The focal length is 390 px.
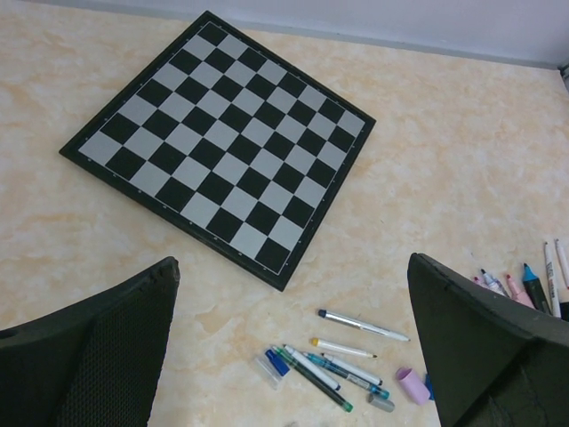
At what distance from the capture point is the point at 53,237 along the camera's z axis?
448mm

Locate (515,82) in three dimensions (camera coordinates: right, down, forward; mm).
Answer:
(475, -270, 770)

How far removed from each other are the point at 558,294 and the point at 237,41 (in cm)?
64.7

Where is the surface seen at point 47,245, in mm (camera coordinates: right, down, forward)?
(-270, 37, 443)

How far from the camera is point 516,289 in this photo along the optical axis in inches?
22.73

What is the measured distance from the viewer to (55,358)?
72 mm

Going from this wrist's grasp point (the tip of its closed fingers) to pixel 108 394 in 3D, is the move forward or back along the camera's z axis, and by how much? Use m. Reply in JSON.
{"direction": "back", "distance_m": 0.058}

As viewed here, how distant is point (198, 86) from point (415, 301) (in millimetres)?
490

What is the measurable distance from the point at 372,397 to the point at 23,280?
423mm

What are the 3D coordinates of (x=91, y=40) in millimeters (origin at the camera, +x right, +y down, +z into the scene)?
(-277, -247, 553)

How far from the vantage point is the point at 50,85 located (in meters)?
0.513

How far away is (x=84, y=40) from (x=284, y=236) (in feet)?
1.314

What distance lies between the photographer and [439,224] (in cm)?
59.3

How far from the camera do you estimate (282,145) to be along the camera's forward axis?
54.7 cm

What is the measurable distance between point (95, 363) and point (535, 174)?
794mm

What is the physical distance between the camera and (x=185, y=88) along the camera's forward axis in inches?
21.23

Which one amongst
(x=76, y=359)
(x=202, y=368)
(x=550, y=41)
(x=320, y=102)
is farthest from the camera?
(x=550, y=41)

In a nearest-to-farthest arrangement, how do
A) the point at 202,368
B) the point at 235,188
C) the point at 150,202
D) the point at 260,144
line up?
the point at 202,368 < the point at 150,202 < the point at 235,188 < the point at 260,144

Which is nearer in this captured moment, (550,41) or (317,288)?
(317,288)

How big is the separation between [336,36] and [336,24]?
21mm

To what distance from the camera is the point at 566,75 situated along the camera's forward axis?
33.47 inches

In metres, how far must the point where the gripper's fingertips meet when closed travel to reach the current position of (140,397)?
0.069

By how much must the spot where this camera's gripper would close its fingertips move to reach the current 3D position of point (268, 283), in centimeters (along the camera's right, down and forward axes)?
(-2.4, 6.6, 32.3)

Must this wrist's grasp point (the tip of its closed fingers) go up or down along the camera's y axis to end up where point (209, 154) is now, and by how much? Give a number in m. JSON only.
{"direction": "up", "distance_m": 0.098}

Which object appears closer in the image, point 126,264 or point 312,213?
point 126,264

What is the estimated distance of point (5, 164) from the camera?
18.24 inches
